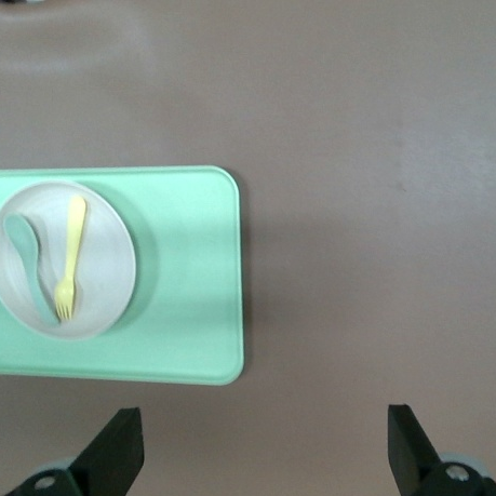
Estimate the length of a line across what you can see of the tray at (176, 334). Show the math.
Actual span ~ 26.8 cm
Edges: (95, 169), (99, 378)
Span in the image = sqrt((99 - 95)**2 + (378 - 169)**2) = 209 px
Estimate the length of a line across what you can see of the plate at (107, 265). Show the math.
Actual span ~ 19.7 cm
Edges: (61, 182), (61, 338)
Span in the image = 338 - 182 = 156 px
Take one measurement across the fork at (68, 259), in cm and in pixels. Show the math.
Actual span ~ 16.0 cm
Edges: (61, 320), (77, 195)
Span in the image = sqrt((77 - 61)**2 + (320 - 195)**2) = 126 px
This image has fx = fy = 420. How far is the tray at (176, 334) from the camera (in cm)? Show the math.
Depth = focal length * actual span / span in the image = 420 * 26.8 / 209 = 53.9 cm
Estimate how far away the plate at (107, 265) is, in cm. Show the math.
Depth = focal length * actual span / span in the image = 420 * 19.7 / 156 = 53.0 cm
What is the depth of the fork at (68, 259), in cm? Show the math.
Depth = focal length * actual span / span in the image = 420 * 16.0 / 126 = 53.3 cm
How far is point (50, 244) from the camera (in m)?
0.521
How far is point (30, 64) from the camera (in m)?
0.504
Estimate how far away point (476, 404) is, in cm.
48.6
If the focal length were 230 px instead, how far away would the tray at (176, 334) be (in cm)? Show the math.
Depth = focal length * actual span / span in the image = 230 * 26.8 / 209 = 29.5 cm
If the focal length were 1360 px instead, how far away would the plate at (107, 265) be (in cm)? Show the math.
Depth = focal length * actual span / span in the image = 1360 * 19.7 / 156 = 171.7 cm
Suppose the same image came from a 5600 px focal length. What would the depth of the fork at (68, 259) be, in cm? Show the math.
Depth = focal length * actual span / span in the image = 5600 * 16.0 / 126 = 711.1 cm
